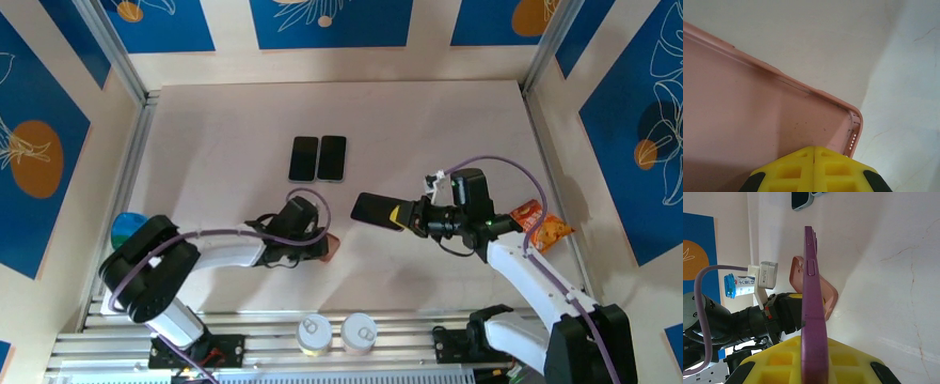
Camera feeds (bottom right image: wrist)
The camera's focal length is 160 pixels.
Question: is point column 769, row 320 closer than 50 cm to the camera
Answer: Yep

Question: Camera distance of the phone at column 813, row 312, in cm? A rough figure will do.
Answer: 7

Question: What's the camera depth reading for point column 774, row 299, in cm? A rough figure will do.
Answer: 26

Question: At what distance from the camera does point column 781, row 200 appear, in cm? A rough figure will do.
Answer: 41

